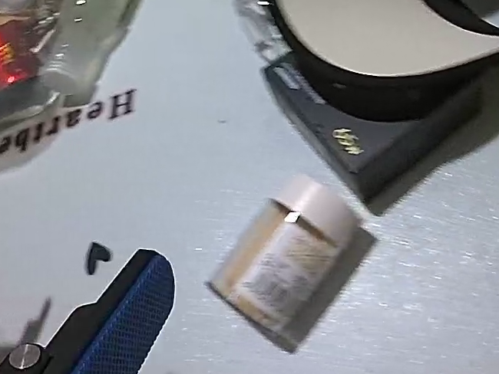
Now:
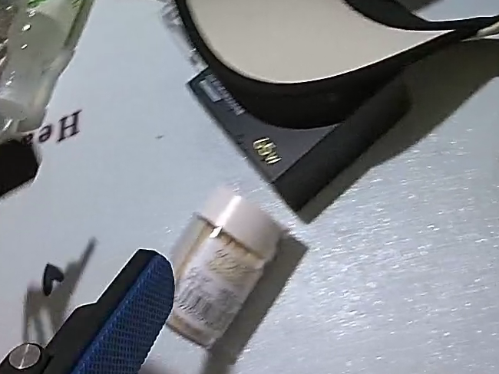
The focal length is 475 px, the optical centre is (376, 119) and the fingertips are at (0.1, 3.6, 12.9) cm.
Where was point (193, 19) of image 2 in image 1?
[279, 6]
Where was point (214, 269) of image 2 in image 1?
[291, 255]
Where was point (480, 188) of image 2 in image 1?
out of view
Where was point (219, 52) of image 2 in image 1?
[306, 41]
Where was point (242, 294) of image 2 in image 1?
[314, 282]
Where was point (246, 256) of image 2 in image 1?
[321, 244]
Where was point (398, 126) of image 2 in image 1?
[468, 126]
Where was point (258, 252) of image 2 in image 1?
[333, 241]
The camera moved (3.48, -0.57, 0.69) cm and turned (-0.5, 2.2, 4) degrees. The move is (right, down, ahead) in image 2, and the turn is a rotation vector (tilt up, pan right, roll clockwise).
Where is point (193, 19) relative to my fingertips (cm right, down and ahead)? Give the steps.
In image 1: (279, 6)
Lens distortion: too large to triangulate
Estimated depth ≈ 25.4 cm
Right of the camera ≈ -10.5 cm
Down from the camera ≈ -5.7 cm
Offset = (right, down, depth) - fingertips = (-10.5, -5.7, 25.4) - (0.1, 3.6, 12.9) = (-10.6, -9.3, 12.5) cm
Would closing now pinch that exact spot? no
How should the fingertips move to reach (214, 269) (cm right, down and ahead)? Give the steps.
In image 1: (291, 255)
Lens distortion: too large to triangulate
Estimated depth ≈ 22.0 cm
Right of the camera ≈ -8.1 cm
Down from the camera ≈ 7.6 cm
Offset = (right, down, depth) - fingertips = (-8.1, 7.6, 22.0) - (0.1, 3.6, 12.9) = (-8.2, 4.0, 9.1) cm
Would closing now pinch that exact spot? no
